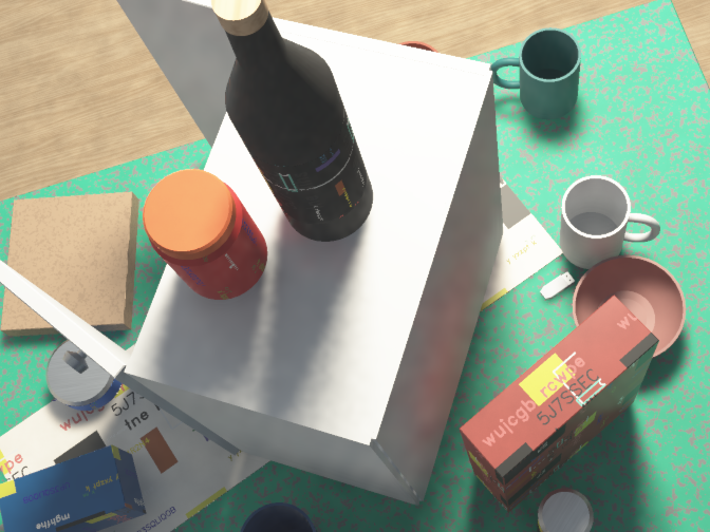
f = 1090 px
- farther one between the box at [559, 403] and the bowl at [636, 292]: The bowl
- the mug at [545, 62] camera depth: 132.9 cm
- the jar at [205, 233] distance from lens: 79.3 cm
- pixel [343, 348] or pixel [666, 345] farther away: Pixel [666, 345]
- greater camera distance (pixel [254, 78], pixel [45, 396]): Pixel [45, 396]
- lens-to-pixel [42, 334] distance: 133.1 cm
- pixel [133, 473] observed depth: 124.4 cm
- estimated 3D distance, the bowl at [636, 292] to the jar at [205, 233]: 61.7 cm
